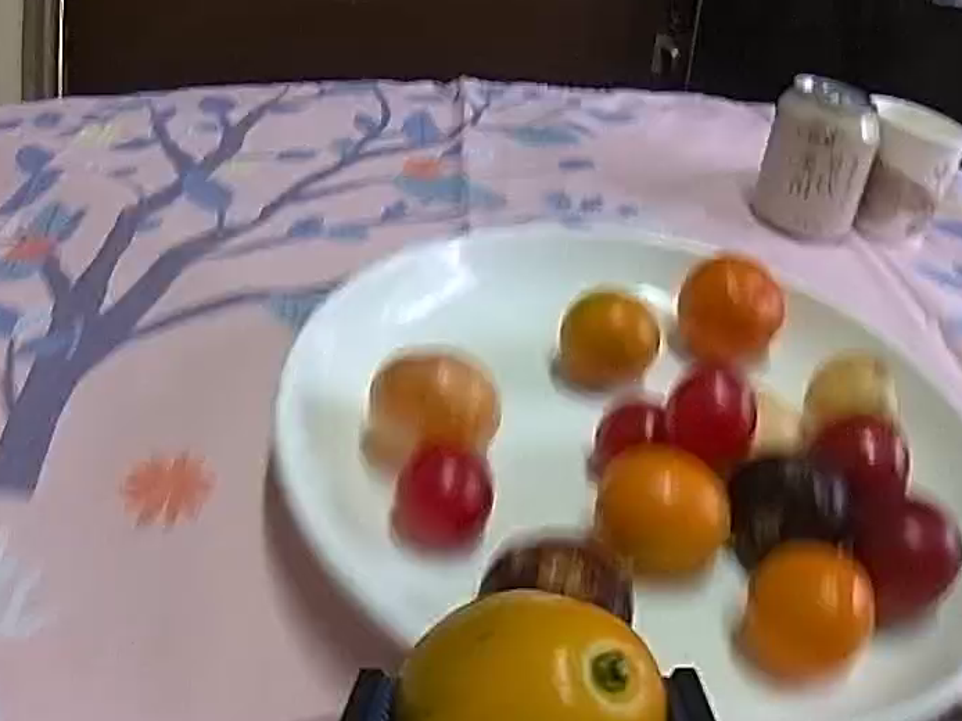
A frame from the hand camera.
What's the camera's distance to the white plate (cm)?

34.6 cm

How wide is the red tomato at 440,506 where the fingers would close on it (cm)?

2.8 cm

If you stretched a string from the red tomato at 440,506 straight to the white plate at 485,294, how long would it be (cm)?

13.3 cm

